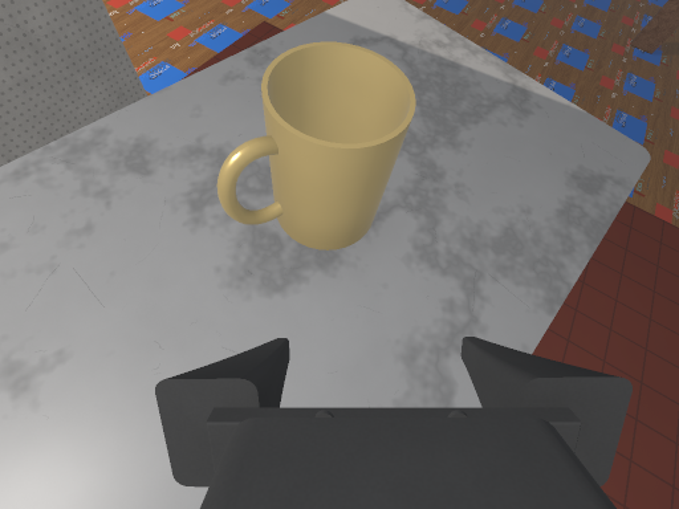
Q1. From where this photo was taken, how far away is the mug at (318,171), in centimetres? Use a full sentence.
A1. The mug at (318,171) lies at roughly 17.1 cm from the camera.

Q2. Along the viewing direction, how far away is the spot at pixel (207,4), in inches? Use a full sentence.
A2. In this image, the depth of the spot at pixel (207,4) is roughly 62.9 in.

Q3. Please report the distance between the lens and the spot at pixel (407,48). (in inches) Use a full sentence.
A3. From the lens, the spot at pixel (407,48) is about 14.7 in away.

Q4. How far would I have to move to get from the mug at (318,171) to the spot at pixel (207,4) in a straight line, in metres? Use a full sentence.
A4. Measured point to point, the mug at (318,171) and the spot at pixel (207,4) are 1.953 m apart.

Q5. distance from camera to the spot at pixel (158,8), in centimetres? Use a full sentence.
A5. Looking through the camera, the spot at pixel (158,8) is about 154.3 cm away.

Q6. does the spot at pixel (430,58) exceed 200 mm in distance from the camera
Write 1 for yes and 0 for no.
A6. 1

